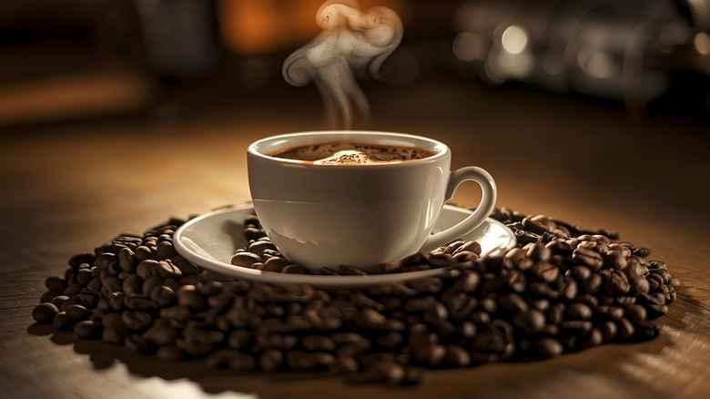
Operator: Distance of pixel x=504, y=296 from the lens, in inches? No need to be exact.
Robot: 18
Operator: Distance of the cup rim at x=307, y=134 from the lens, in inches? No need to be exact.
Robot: 21
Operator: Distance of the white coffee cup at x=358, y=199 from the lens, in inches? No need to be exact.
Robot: 19
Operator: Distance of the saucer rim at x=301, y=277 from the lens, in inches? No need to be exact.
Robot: 18
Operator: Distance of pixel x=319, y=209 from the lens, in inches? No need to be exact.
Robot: 19
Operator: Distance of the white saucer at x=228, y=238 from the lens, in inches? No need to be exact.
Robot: 21
